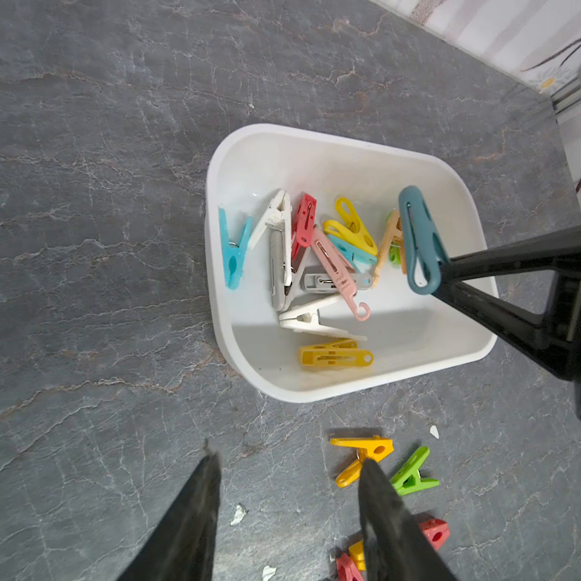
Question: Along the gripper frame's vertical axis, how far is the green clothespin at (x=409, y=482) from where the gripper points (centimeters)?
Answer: Down by 16.8 centimeters

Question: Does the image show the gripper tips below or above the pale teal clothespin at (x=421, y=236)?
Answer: Below

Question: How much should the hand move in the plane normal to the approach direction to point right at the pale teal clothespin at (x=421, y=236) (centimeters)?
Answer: Right by 7.4 centimeters / up by 3.1 centimeters

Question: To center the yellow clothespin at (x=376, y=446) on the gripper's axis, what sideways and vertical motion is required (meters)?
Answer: Right by 0.071 meters / down by 0.131 meters

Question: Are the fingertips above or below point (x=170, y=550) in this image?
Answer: Above

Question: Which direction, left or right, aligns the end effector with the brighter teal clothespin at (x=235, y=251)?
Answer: Left

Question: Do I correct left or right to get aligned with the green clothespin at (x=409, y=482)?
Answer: Right

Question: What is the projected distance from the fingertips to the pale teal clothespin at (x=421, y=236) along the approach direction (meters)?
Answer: 0.108 meters

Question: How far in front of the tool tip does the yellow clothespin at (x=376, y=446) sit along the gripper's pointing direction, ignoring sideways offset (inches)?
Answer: 4.4 inches

